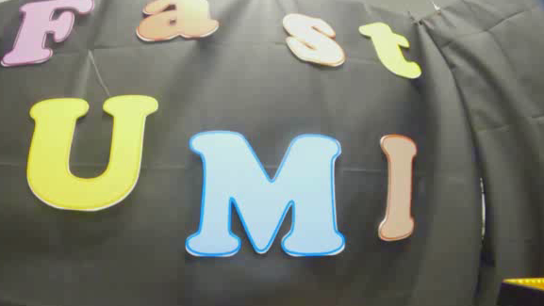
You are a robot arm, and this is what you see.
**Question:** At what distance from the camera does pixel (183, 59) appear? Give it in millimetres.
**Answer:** 830 millimetres.

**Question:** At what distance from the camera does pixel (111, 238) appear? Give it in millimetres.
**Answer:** 599 millimetres.

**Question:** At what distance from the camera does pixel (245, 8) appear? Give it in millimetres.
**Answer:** 951 millimetres.

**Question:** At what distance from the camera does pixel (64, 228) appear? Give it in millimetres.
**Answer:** 572 millimetres.

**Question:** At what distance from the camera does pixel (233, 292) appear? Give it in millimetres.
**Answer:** 639 millimetres.

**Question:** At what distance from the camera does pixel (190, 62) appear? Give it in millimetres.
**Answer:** 830 millimetres.

